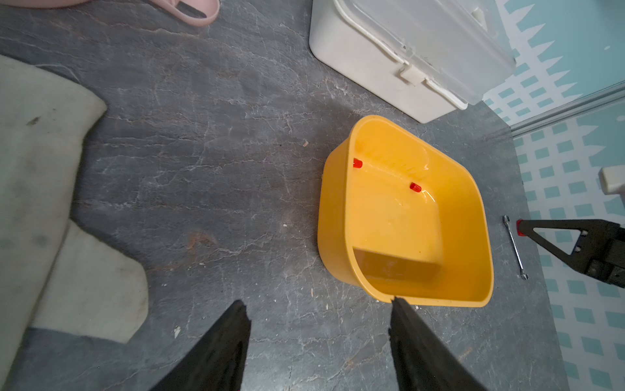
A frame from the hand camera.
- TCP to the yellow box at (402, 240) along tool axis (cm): 17
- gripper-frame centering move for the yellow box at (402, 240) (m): right: 0.12, down: 0.10
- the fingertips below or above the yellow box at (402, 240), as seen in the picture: below
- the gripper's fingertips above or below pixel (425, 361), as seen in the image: above
